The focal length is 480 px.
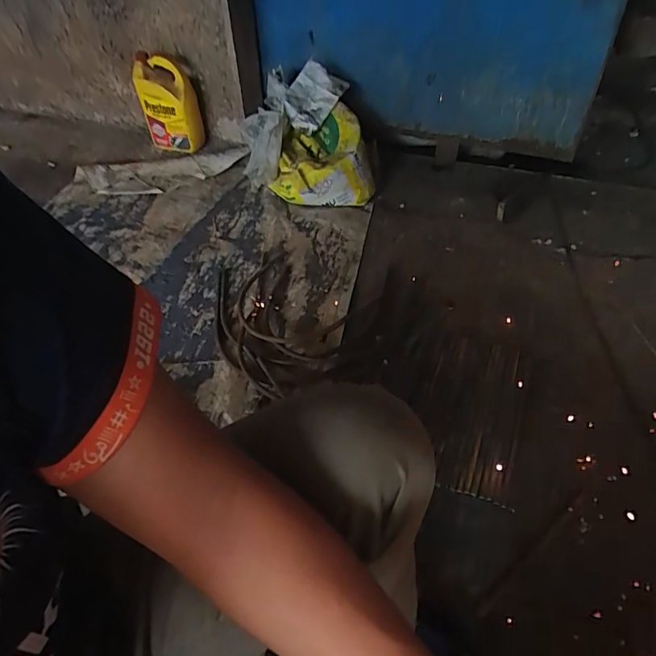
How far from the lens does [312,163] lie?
1.442 m

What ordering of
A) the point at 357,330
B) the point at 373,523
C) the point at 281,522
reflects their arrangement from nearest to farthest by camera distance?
the point at 281,522 < the point at 373,523 < the point at 357,330

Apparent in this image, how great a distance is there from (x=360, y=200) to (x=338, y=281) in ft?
1.125

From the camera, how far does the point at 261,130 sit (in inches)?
64.65

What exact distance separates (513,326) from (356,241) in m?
0.486

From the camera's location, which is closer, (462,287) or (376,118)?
(462,287)

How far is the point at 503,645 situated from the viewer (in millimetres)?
660

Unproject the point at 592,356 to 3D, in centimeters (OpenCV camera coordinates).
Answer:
(48.9, 5.3, 88.5)

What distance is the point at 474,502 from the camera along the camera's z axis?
79.5 cm

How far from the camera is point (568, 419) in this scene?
832 millimetres

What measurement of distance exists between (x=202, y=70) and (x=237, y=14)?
21.3 centimetres

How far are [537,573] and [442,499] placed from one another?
17.2 centimetres

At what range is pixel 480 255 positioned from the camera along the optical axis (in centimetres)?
123.3

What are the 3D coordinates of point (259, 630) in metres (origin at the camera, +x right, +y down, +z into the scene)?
(-0.040, 0.180, 0.285)

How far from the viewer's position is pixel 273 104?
157.3 cm

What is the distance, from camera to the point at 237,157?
1.661 m

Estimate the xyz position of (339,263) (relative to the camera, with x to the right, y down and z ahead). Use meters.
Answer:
(0.030, -0.168, 1.242)

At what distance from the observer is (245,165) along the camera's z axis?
1694mm

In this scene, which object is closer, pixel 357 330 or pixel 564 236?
pixel 357 330

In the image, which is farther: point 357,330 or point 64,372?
point 357,330

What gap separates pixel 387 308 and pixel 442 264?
21.0 cm

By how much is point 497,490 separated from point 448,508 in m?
0.088

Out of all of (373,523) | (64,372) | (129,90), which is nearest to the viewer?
(64,372)
